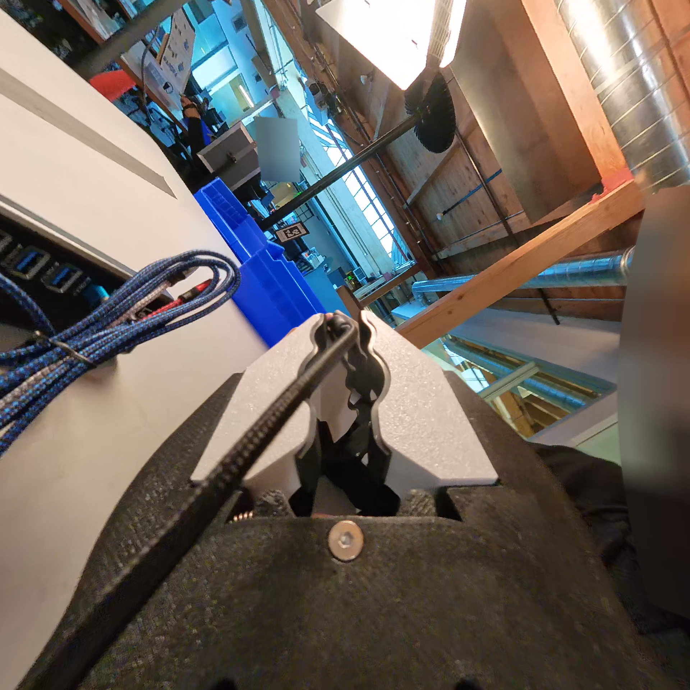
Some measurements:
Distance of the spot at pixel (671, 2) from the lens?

60.9 inches

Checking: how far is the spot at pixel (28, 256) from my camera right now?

5.2 inches

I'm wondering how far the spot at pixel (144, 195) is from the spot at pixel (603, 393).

123.8 inches

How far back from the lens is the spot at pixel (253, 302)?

18.6 inches

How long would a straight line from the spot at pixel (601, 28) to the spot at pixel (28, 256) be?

86.6 inches

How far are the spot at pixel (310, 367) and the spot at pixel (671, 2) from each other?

115.4 inches

